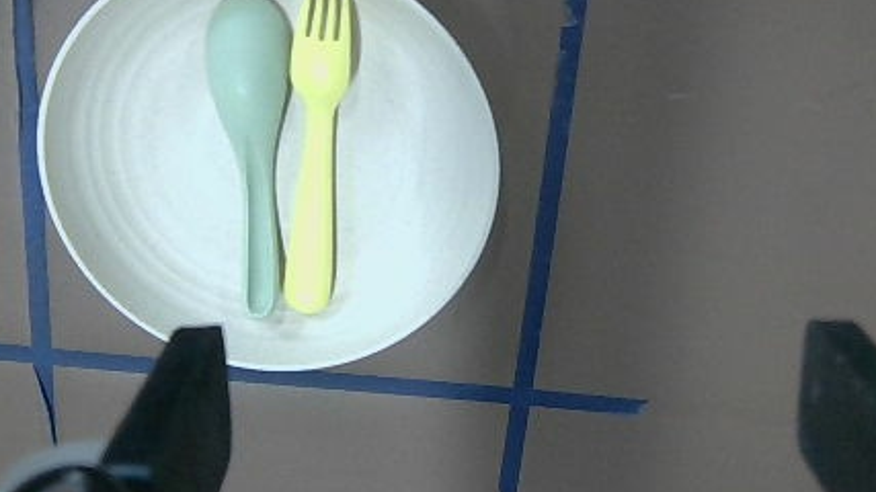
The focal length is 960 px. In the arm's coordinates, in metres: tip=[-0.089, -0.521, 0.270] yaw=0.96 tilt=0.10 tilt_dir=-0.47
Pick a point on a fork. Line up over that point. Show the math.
Fork: pixel (316, 150)
Where the gripper would land: (474, 16)
Error right in the image ~ -0.071 m
Error up in the image ~ -0.058 m
Image right, in the arm's axes = (cos(yaw), sin(yaw)) = (cos(0.96), sin(0.96)) = (0.574, 0.819)
Image up, in the arm's axes = (-sin(yaw), cos(yaw)) = (-0.819, 0.574)
Move = error right * image right + error up * image up = -0.071 * (0.574, 0.819) + (-0.058) * (-0.819, 0.574) = (0.007, -0.091) m
Goal = tip + move = (-0.089, -0.521) + (0.007, -0.091) = (-0.082, -0.612) m
Distance to move = sqrt(0.007**2 + (-0.091)**2) = 0.091 m
Lined up before moving (within 0.02 m)? 0.091 >= 0.02, so no
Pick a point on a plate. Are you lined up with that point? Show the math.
Plate: pixel (407, 181)
Where the gripper would land: (474, 16)
Error right in the image ~ -0.032 m
Error up in the image ~ -0.077 m
Image right, in the arm's axes = (cos(yaw), sin(yaw)) = (cos(0.96), sin(0.96)) = (0.574, 0.819)
Image up, in the arm's axes = (-sin(yaw), cos(yaw)) = (-0.819, 0.574)
Move = error right * image right + error up * image up = -0.032 * (0.574, 0.819) + (-0.077) * (-0.819, 0.574) = (0.045, -0.070) m
Goal = tip + move = (-0.089, -0.521) + (0.045, -0.070) = (-0.044, -0.591) m
Distance to move = sqrt(0.045**2 + (-0.070)**2) = 0.083 m
Lined up (within 0.02 m)? 0.083 >= 0.02, so no
